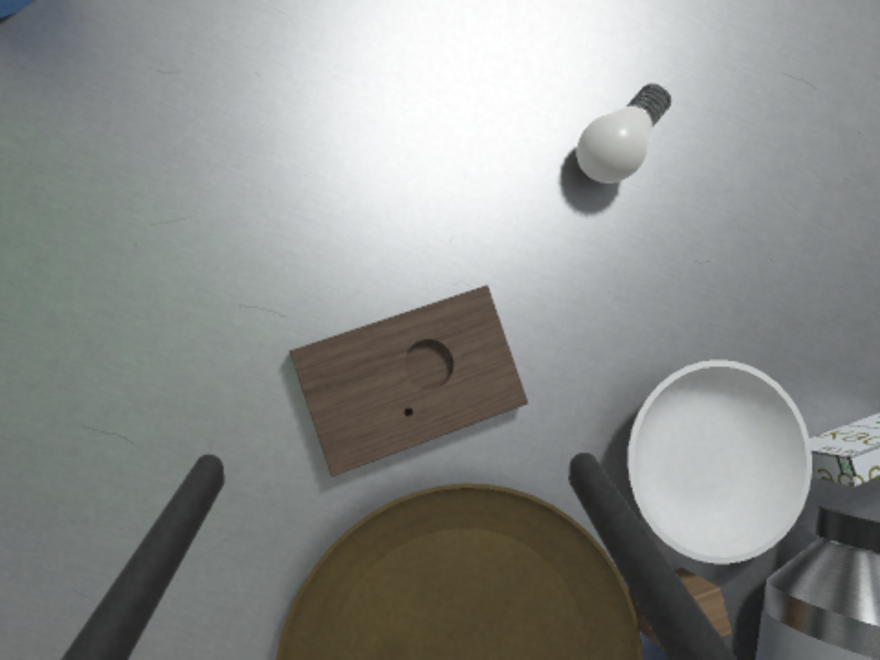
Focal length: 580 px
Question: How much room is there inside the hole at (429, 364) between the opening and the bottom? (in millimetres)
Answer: Around 6 mm.

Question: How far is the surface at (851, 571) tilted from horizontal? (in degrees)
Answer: Around 55°.

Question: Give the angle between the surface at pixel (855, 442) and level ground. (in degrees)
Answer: Around 89°.

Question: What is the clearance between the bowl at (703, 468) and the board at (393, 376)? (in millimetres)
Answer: Around 48 mm.

